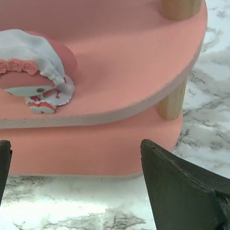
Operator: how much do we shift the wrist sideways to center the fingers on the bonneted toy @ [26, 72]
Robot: From here, 2.5 centimeters left.
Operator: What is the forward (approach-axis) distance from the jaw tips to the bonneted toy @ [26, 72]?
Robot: Around 1.7 centimeters forward.
